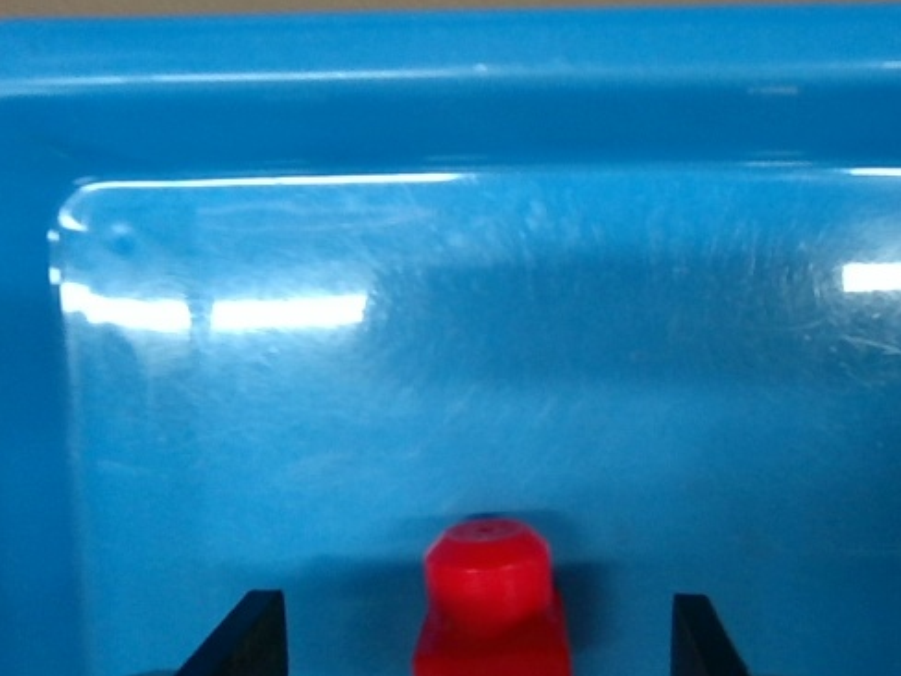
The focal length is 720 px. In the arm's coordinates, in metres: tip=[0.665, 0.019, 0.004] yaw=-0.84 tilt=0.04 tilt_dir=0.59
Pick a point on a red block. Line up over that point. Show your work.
Red block: at (495, 658)
Spot straight below the gripper: (477, 642)
Error right in the picture: about 0.005 m
Error up in the picture: about 0.007 m, after correcting for the viewing angle (in raw pixels, the point is below the landing spot)
Picture right, in the arm's axes = (cos(yaw), sin(yaw)) = (cos(-0.84), sin(-0.84)) = (0.667, -0.745)
Picture up, in the arm's axes = (-sin(yaw), cos(yaw)) = (0.745, 0.667)
Move = error right * picture right + error up * picture up = 0.005 * (0.667, -0.745) + 0.007 * (0.745, 0.667) = (0.009, 0.001) m
Goal = tip + move = (0.665, 0.019) + (0.009, 0.001) = (0.674, 0.020) m
Distance to move = sqrt(0.009^2 + 0.001^2) = 0.009 m
Already lined up (within 0.02 m)? 0.009 < 0.02, so yes
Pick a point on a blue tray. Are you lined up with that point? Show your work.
Blue tray: at (0, 381)
Spot straight below the gripper: (477, 642)
Error right in the picture: about -0.100 m
Error up in the picture: about 0.063 m
Picture right, in the arm's axes = (cos(yaw), sin(yaw)) = (cos(-0.84), sin(-0.84)) = (0.667, -0.745)
Picture up, in the arm's axes = (-sin(yaw), cos(yaw)) = (0.745, 0.667)
Move = error right * picture right + error up * picture up = -0.100 * (0.667, -0.745) + 0.063 * (0.745, 0.667) = (-0.020, 0.117) m
Goal = tip + move = (0.665, 0.019) + (-0.020, 0.117) = (0.645, 0.136) m
Distance to move = sqrt((-0.020)^2 + 0.117^2) = 0.119 m
Lined up (within 0.02 m)? 0.119 >= 0.02, so no
